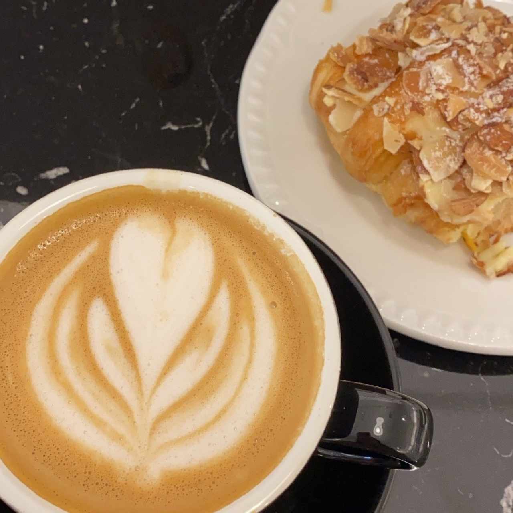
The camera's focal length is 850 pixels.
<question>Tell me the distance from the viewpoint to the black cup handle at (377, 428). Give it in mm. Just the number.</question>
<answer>235</answer>
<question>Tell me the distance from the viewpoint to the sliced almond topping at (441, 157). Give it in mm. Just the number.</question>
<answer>279</answer>
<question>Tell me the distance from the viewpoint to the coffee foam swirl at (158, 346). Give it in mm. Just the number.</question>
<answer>238</answer>
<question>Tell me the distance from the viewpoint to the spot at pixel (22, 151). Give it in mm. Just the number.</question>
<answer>317</answer>
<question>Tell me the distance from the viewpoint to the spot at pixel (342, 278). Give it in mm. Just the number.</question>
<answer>273</answer>
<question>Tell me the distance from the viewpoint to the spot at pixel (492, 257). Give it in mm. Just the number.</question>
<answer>295</answer>
